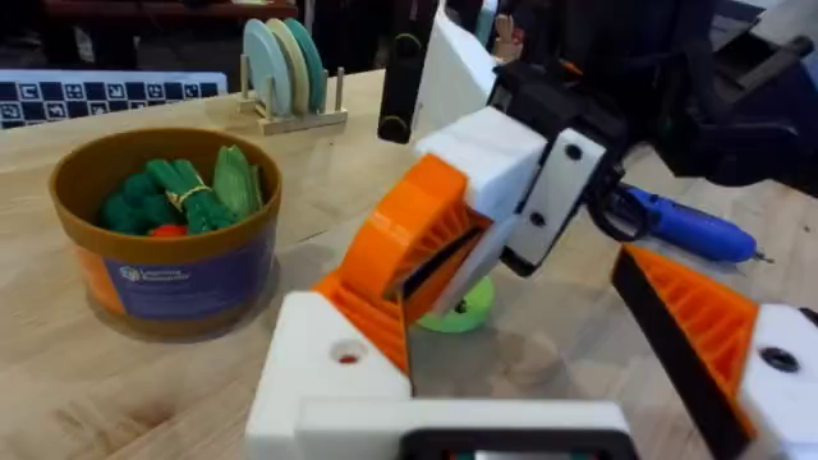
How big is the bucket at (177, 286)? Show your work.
True span ≈ 15.4 cm
Opposite edges: (165, 129), (165, 335)
Span in the image = 335 − 129 = 206 px
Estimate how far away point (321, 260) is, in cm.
41.8
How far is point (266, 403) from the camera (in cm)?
9.8
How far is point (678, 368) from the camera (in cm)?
13.5
